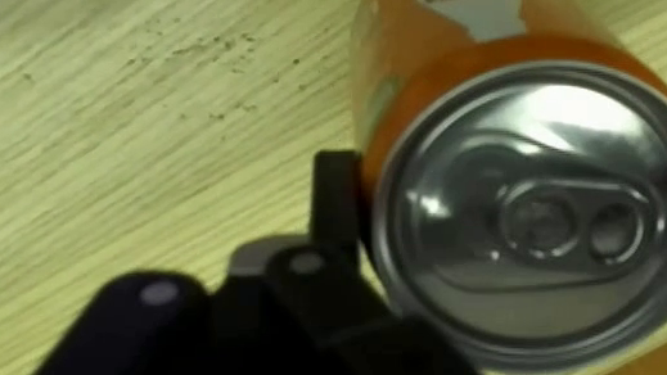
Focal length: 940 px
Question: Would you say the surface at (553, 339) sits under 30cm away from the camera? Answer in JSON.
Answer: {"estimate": true}

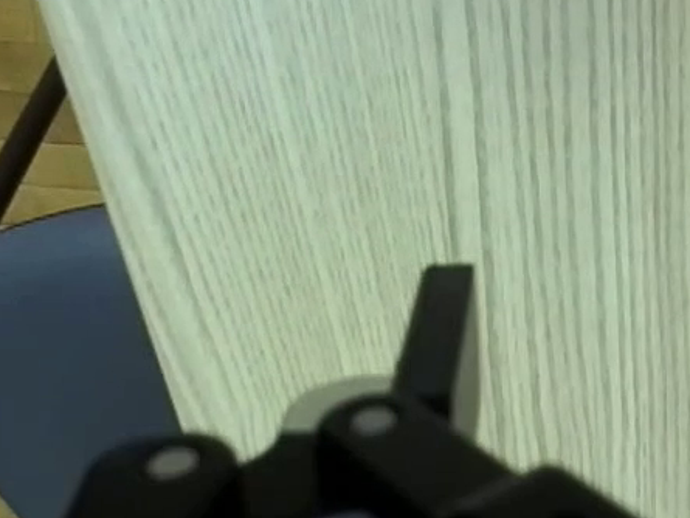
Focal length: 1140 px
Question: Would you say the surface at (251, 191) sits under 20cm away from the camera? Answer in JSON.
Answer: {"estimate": false}

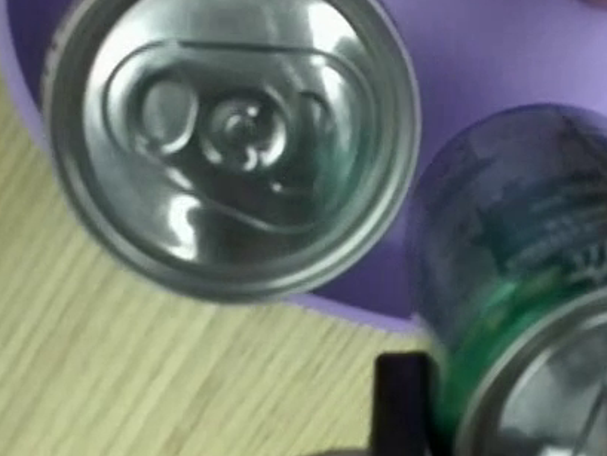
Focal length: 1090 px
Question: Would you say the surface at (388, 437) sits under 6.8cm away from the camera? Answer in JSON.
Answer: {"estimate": false}

